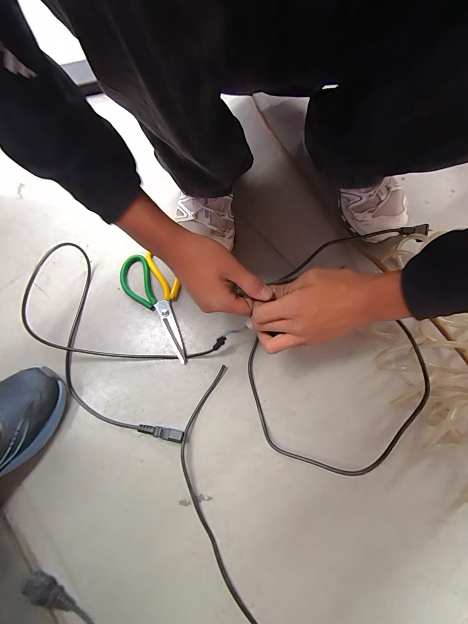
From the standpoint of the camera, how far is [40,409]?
1.327 feet

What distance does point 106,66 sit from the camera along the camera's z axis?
9.14 inches

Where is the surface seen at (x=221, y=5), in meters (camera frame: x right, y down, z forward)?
(-0.009, -0.228, 0.213)

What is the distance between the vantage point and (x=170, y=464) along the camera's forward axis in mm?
422

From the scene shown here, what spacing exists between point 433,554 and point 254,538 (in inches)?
9.30

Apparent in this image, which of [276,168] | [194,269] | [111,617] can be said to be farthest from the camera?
[276,168]

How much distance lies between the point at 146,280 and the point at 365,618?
559 millimetres

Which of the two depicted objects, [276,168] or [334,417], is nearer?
[334,417]

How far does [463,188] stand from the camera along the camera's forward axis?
540 millimetres

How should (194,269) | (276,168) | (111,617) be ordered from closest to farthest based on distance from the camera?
(194,269)
(111,617)
(276,168)

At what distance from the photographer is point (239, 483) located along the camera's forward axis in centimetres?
40.8

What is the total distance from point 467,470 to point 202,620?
0.41 m

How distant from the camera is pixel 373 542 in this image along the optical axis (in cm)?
38.7

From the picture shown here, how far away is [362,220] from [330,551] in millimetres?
489

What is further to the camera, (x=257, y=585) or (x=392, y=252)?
(x=392, y=252)

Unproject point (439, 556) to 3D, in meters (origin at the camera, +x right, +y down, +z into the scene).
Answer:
(0.271, 0.324, 0.378)

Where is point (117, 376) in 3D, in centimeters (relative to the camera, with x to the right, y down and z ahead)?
(-18.8, 10.4, 46.1)

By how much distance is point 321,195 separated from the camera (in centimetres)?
54.5

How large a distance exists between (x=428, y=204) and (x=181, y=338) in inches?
20.09

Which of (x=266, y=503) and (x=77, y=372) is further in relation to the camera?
(x=77, y=372)

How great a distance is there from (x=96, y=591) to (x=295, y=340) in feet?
1.38

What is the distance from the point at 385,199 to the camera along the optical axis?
464 millimetres

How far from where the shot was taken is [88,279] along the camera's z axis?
0.51 metres
